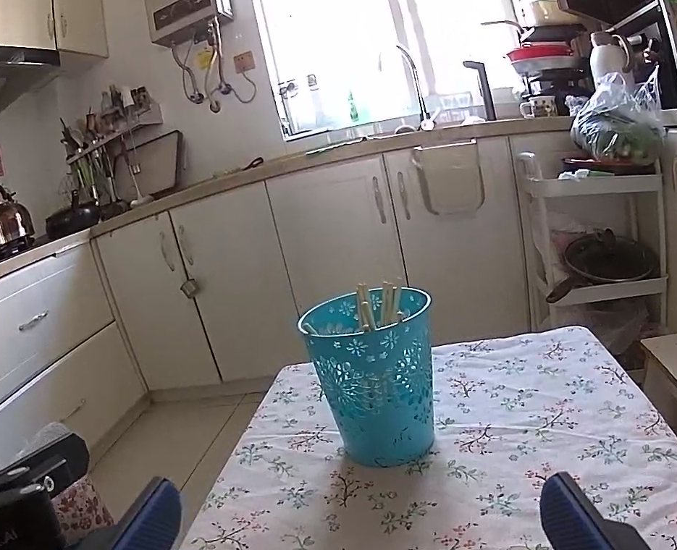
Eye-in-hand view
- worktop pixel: <488, 548>
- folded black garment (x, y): no folded black garment visible
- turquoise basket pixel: <374, 379>
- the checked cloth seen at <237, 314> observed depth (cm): checked cloth not found
